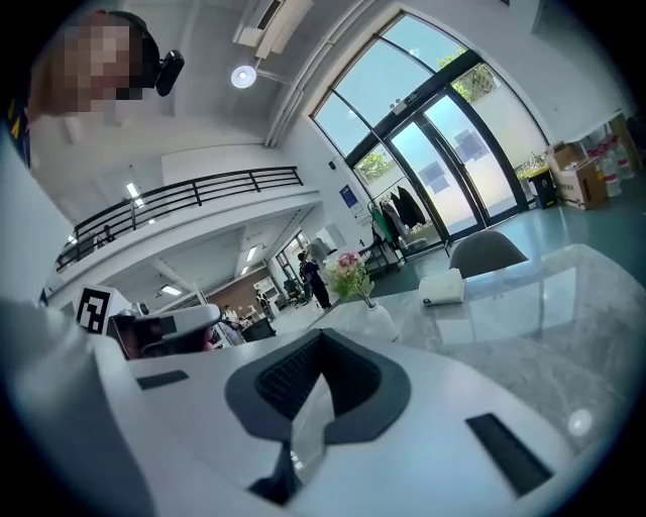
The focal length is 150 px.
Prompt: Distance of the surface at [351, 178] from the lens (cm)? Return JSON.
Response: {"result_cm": 313.7}

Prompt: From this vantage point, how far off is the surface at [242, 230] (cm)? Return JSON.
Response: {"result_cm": 321.6}

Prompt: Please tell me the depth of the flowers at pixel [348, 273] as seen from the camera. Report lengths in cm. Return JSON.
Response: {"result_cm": 42.4}

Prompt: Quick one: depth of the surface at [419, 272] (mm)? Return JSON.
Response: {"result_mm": 2341}

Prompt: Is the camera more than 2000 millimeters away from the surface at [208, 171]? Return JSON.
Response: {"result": true}

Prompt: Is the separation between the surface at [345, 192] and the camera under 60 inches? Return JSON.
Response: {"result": false}

